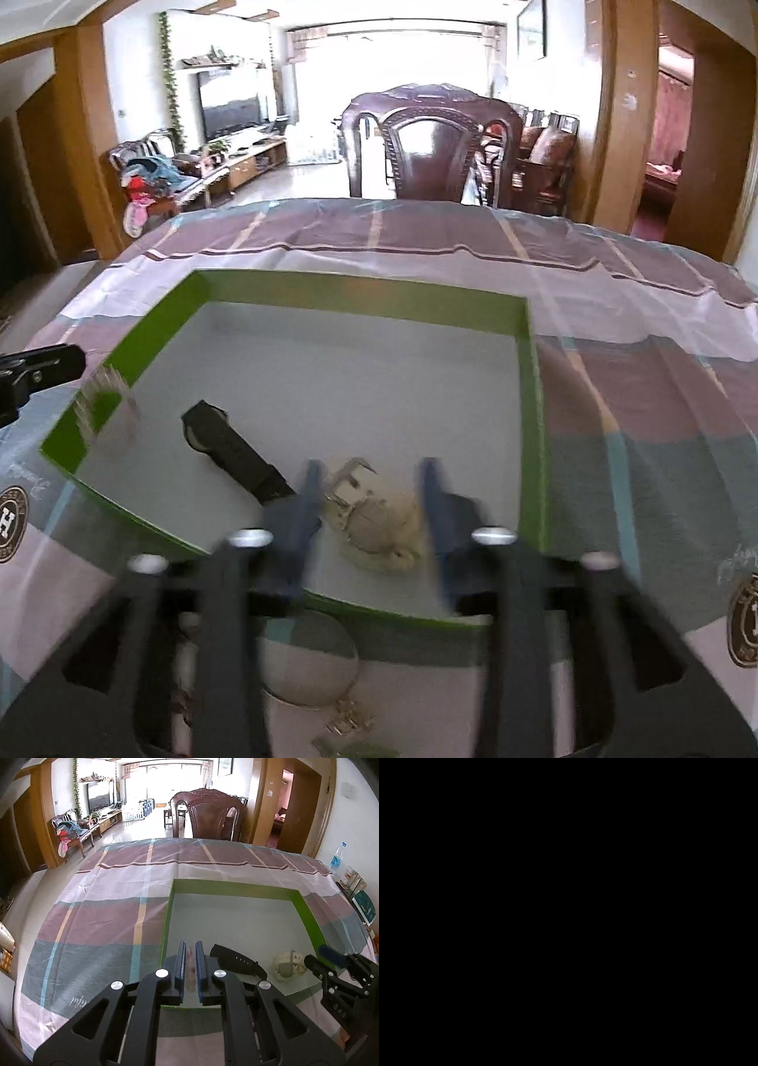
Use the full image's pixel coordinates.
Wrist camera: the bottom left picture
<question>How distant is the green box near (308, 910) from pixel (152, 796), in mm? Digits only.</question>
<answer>5604</answer>
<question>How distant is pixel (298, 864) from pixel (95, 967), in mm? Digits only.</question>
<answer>811</answer>
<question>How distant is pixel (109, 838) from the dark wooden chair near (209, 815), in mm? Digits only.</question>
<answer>2858</answer>
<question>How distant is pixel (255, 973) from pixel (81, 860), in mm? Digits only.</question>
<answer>2876</answer>
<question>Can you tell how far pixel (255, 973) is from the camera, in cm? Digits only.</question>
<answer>19.0</answer>
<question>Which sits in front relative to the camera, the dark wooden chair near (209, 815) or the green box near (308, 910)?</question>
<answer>green box</answer>
